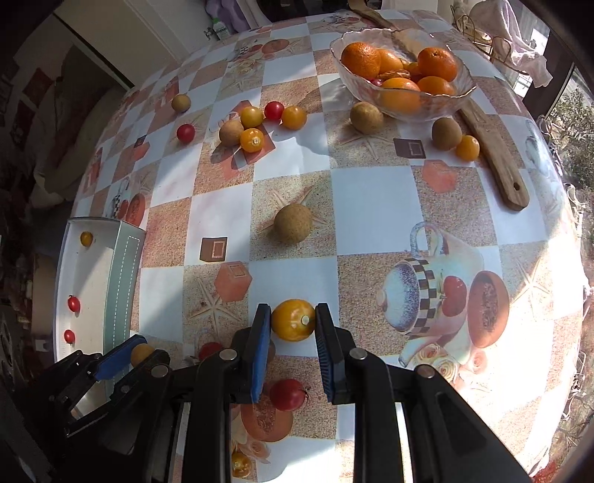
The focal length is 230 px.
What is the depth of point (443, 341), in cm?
11.7
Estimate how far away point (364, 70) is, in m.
0.13
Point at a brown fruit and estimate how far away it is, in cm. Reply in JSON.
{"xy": [446, 133], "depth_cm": 12.4}
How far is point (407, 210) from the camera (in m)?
0.14
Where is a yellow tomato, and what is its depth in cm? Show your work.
Position in the image: (293, 317)
Edge pixels: (293, 299), (293, 341)
Size in the image = 341 - 299 = 42 px
Real size ~ 2.2 cm
Depth = focal length * real size / size in the image = 230 * 2.2 / 42 = 12.0 cm
